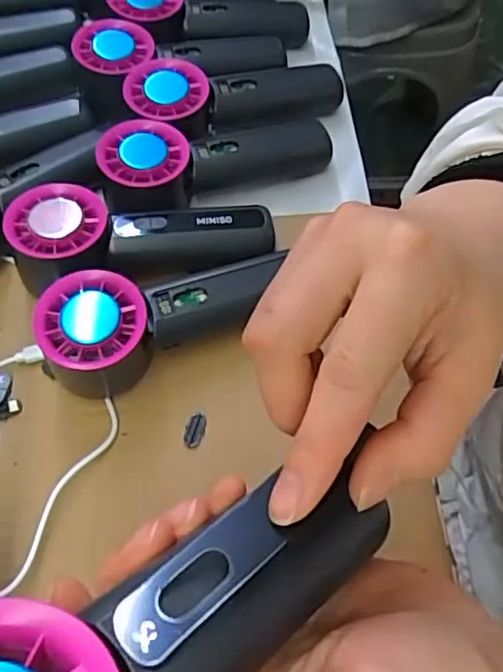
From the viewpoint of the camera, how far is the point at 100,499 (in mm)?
347

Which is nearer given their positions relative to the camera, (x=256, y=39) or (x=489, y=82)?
(x=256, y=39)

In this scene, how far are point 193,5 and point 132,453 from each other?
334 mm

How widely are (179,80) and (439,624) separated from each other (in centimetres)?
34.5

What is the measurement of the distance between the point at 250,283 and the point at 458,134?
0.449 feet

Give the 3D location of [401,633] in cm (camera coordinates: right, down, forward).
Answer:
(3.9, 7.7, 17.6)

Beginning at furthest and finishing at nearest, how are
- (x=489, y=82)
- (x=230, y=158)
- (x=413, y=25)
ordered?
(x=489, y=82)
(x=413, y=25)
(x=230, y=158)

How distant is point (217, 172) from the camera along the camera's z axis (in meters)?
0.399

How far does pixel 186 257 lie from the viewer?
0.379 m

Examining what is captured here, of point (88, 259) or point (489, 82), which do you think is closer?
point (88, 259)

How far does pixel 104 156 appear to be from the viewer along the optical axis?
0.364 m

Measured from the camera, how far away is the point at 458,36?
90.6 centimetres

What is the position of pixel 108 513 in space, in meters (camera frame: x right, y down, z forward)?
(-0.077, 0.094, 0.346)

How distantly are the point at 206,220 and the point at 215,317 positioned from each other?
0.066 metres

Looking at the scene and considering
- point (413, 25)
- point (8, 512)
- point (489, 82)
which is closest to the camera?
point (8, 512)

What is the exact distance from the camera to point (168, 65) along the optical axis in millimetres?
403

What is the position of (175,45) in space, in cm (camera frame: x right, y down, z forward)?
(-5.7, -21.5, 43.3)

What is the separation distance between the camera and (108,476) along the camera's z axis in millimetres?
349

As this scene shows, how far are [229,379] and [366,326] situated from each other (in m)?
0.201

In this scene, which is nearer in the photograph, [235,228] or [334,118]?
[235,228]

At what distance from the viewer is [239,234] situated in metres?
0.373

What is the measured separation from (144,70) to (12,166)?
4.38 inches

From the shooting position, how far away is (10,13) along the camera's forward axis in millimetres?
468
